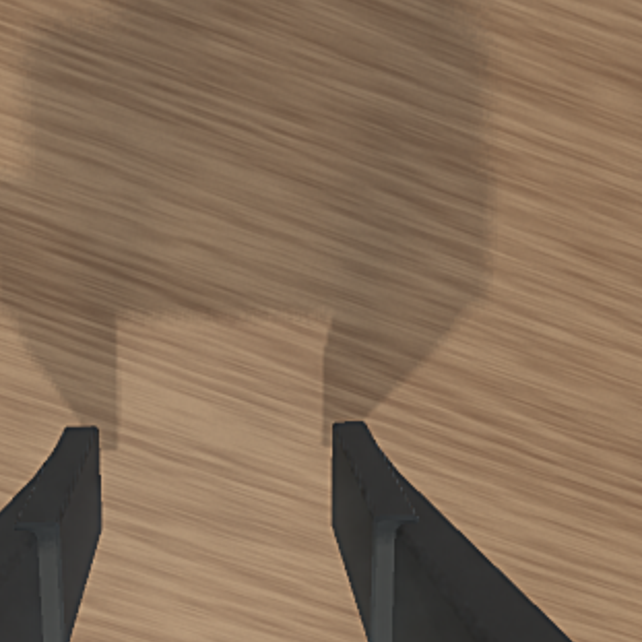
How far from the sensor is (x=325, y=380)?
14.8 centimetres

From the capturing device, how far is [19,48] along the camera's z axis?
0.118 metres

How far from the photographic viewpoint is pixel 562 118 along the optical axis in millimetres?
140

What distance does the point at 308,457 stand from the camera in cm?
15.2

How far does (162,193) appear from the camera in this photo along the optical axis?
13.1 cm

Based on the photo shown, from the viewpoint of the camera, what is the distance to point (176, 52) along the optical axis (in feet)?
0.406

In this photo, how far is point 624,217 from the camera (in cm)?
14.8

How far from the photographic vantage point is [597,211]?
14.7cm
